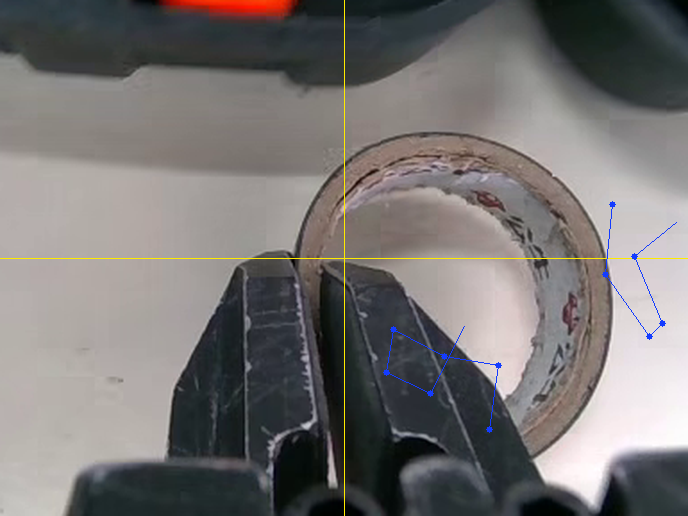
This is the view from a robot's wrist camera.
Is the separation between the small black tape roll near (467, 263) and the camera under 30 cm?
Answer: Yes
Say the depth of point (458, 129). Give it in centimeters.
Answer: Roughly 13.9 cm
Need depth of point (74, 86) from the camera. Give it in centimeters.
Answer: Roughly 12.0 cm
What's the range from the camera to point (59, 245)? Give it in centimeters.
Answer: Roughly 11.5 cm
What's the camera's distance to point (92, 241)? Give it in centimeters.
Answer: Roughly 11.7 cm
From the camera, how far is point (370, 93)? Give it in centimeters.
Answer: Roughly 13.4 cm
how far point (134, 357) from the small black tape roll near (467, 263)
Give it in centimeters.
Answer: Roughly 6.2 cm
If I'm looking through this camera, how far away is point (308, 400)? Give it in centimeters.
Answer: Roughly 6.7 cm
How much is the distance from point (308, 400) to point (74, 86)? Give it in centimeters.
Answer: Roughly 8.1 cm
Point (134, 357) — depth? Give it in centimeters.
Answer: Roughly 11.6 cm
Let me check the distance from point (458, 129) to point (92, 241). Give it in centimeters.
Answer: Roughly 7.2 cm
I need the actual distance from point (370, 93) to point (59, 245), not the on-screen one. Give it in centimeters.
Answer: Roughly 6.3 cm
